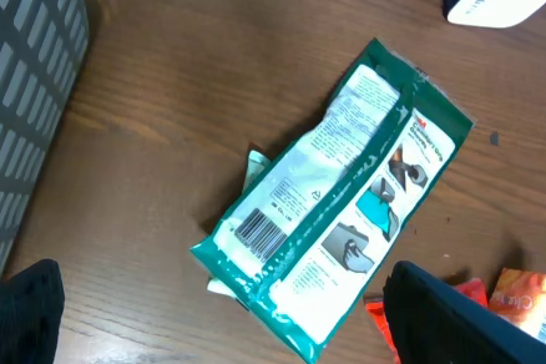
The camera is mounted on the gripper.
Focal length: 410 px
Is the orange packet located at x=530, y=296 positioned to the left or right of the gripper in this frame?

Right

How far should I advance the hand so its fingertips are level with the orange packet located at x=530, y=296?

Roughly 18.2 cm

